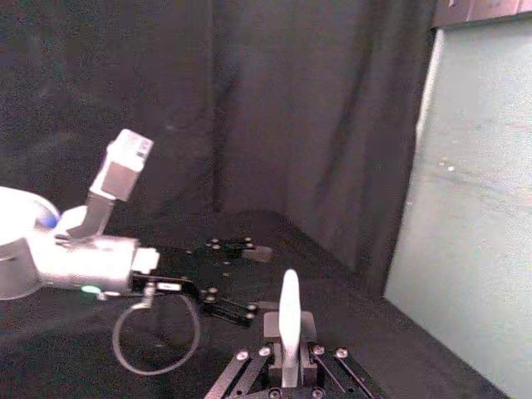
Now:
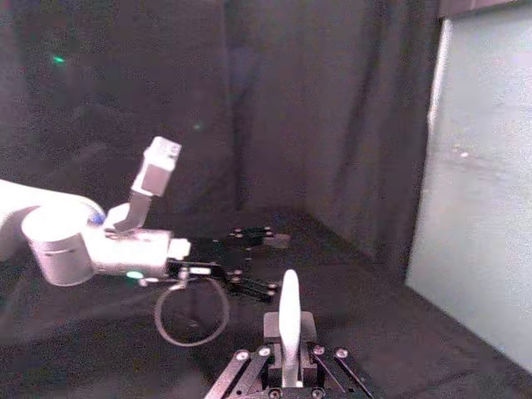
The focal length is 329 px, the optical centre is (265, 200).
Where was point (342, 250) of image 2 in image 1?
[324, 262]
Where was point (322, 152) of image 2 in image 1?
[307, 157]
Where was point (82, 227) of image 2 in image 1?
[28, 231]
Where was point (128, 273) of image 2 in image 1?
[83, 287]
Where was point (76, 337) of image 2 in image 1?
[16, 359]
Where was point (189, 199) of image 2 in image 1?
[162, 198]
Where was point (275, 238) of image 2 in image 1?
[256, 250]
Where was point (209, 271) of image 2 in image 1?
[179, 287]
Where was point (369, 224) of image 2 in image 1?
[350, 233]
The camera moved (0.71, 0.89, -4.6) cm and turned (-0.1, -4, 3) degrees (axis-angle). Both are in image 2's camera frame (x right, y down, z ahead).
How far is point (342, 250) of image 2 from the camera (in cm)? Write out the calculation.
Match in image 1: (324, 262)
Lens distortion: small
Corrected for the turn = (324, 262) rotated by (0.1, 4, -3) degrees = (351, 259)
Shift in x = 351 - 342 = 9 px, too small to triangulate
Depth by eye: about 67.8 cm
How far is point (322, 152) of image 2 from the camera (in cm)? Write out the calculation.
Match in image 1: (307, 157)
Lens distortion: small
Corrected for the turn = (307, 157) rotated by (0.1, 4, -3) degrees = (328, 153)
Shift in x = 328 - 322 = 6 px, too small to triangulate
Depth by eye: about 86.8 cm
